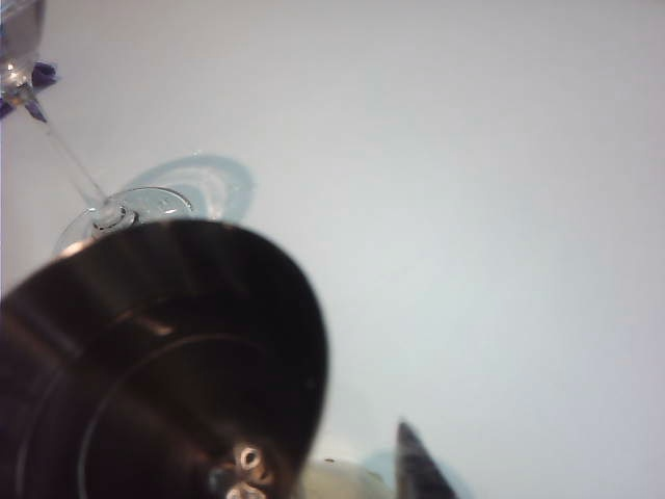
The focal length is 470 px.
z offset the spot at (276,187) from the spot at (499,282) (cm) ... 5.8
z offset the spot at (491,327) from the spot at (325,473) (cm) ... 2.7
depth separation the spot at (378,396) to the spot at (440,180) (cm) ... 7.0
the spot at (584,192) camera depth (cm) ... 22.6
